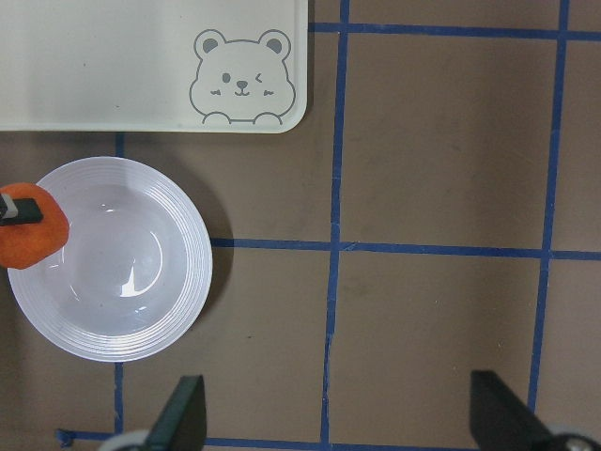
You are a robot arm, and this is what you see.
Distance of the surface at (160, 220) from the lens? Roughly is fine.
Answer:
The surface at (160, 220) sits about 0.48 metres away.
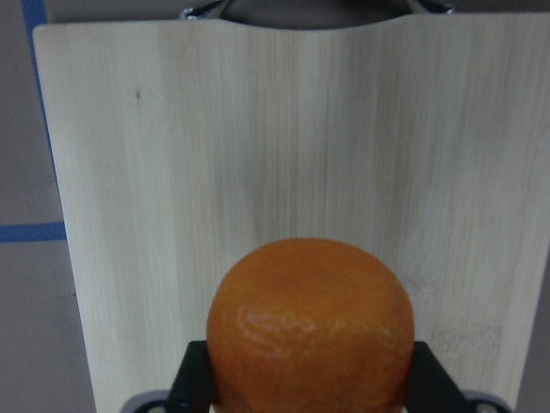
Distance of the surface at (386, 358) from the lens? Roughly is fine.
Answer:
The surface at (386, 358) sits about 0.13 metres away.
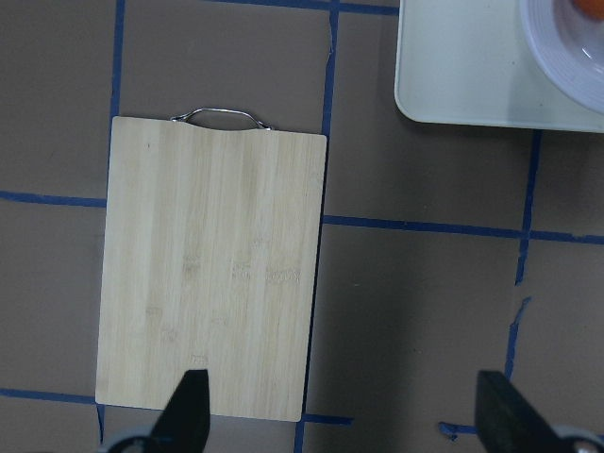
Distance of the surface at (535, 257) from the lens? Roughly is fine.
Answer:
The surface at (535, 257) sits about 0.50 metres away.
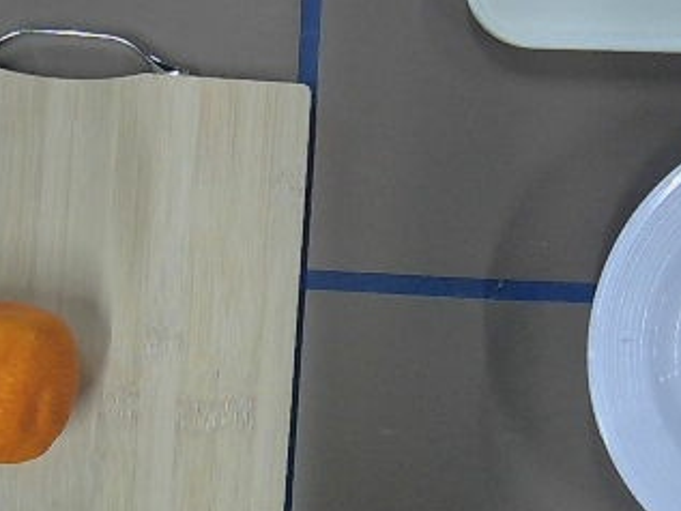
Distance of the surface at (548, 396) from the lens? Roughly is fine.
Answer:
The surface at (548, 396) sits about 0.50 metres away.
